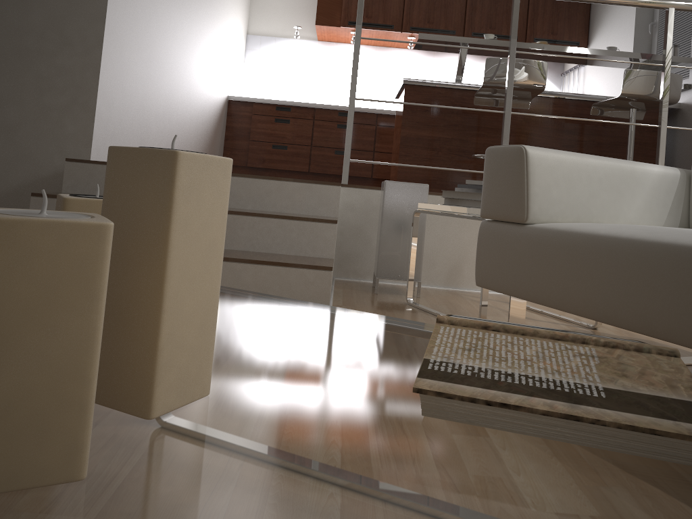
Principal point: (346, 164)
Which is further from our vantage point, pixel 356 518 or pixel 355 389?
pixel 355 389

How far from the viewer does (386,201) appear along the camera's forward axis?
2501 mm

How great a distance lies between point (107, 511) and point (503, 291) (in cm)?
136

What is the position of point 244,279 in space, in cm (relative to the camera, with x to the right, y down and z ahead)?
(-35, 40, 206)

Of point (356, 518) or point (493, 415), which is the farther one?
point (493, 415)

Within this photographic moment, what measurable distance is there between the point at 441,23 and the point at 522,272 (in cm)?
473

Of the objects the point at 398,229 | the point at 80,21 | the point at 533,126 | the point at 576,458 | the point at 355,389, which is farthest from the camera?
the point at 533,126

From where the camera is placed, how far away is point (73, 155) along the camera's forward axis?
2.82m

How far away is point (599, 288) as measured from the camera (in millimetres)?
1250

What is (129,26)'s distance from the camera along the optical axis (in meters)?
3.15

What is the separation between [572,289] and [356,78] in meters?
1.75

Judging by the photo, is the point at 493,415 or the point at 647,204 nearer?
the point at 493,415

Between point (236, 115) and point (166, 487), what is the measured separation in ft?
18.5

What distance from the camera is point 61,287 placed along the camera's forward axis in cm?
30

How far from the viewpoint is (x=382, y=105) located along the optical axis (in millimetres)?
6460

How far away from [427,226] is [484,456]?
2446mm

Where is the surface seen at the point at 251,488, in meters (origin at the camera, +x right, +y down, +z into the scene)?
(-0.05, 0.18, 0.32)

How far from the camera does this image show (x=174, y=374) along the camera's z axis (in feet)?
1.35

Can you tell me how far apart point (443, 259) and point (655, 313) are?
1691 millimetres

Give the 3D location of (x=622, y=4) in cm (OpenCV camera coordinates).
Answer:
(135, -78, 289)

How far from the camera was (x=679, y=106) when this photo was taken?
4.12 m

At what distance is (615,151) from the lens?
4116mm

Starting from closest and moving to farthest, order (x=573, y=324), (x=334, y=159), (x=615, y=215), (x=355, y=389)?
1. (x=355, y=389)
2. (x=615, y=215)
3. (x=573, y=324)
4. (x=334, y=159)
